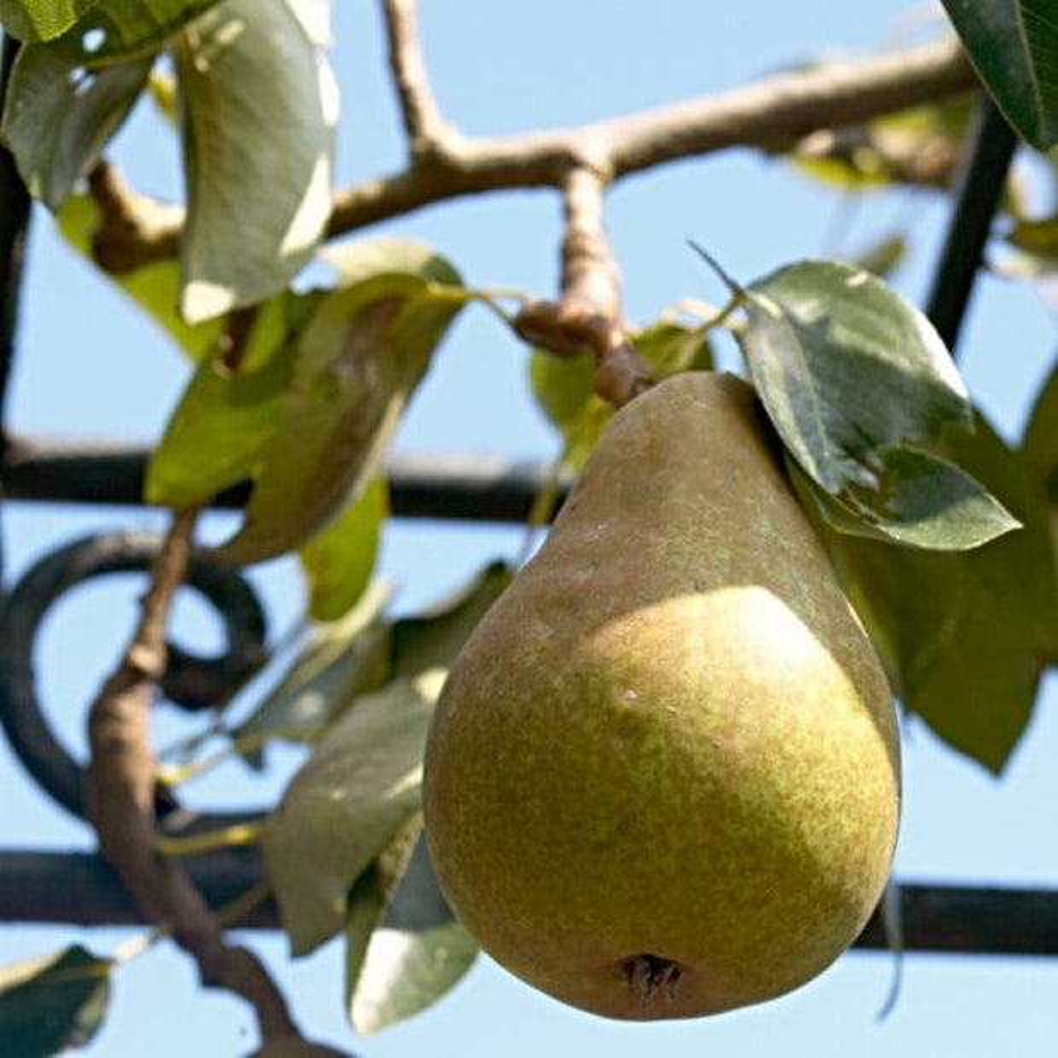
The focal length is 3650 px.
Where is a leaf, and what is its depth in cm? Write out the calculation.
Location: (343, 405)
Edges: (251, 562), (429, 251)
Span in pixels = sqrt((429 - 251)**2 + (562 - 251)**2) = 358 px
Physical span ~ 6.6 cm
Depth = focal length * physical span / span in pixels = 3650 * 6.6 / 358 = 67.3 cm
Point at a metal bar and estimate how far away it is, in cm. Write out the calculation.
Location: (970, 219)
Edges: (942, 338), (994, 103)
Span in pixels = sqrt((994 - 942)**2 + (338 - 103)**2) = 241 px
Physical span ~ 5.0 cm
Depth = focal length * physical span / span in pixels = 3650 * 5.0 / 241 = 75.7 cm
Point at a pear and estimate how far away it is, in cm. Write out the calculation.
Location: (669, 731)
Edges: (639, 1017), (700, 372)
Span in pixels = sqrt((700 - 639)**2 + (1017 - 372)**2) = 648 px
Physical span ~ 9.5 cm
Depth = focal length * physical span / span in pixels = 3650 * 9.5 / 648 = 53.5 cm
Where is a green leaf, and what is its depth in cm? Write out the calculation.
Location: (964, 613)
Edges: (964, 753), (978, 418)
Span in pixels = sqrt((978 - 964)**2 + (753 - 418)**2) = 335 px
Physical span ~ 6.4 cm
Depth = focal length * physical span / span in pixels = 3650 * 6.4 / 335 = 69.7 cm
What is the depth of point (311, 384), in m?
0.675
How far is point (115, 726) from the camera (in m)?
0.716
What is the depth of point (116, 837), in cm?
69.9
